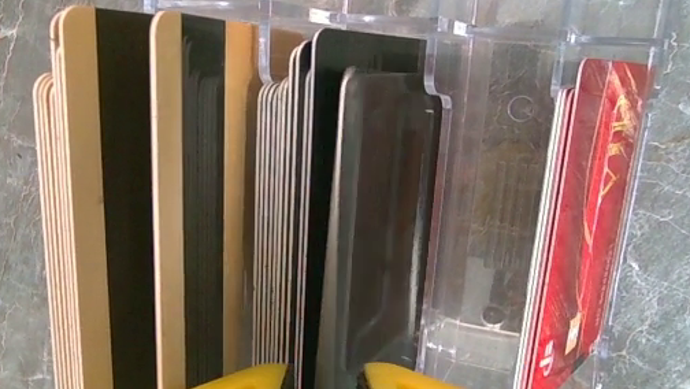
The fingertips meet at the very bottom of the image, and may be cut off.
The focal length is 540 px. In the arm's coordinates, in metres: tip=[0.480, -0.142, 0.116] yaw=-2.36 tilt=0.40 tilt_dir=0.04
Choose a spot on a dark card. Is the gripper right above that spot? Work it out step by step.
Dark card: pixel (366, 269)
Where the gripper would land: (326, 384)
Error right in the picture ≈ 0.006 m
Error up in the picture ≈ 0.018 m
Picture right, in the arm's axes = (cos(yaw), sin(yaw)) = (cos(-2.36), sin(-2.36)) = (-0.710, -0.704)
Picture up, in the arm's axes = (-sin(yaw), cos(yaw)) = (0.704, -0.710)
Move = error right × picture right + error up × picture up = 0.006 × (-0.710, -0.704) + 0.018 × (0.704, -0.710) = (0.008, -0.017) m
Goal = tip + move = (0.480, -0.142) + (0.008, -0.017) = (0.488, -0.159) m
Length of the move = √(0.008² + (-0.017)²) = 0.019 m
Lined up (within 0.02 m)? 0.019 < 0.02, so yes
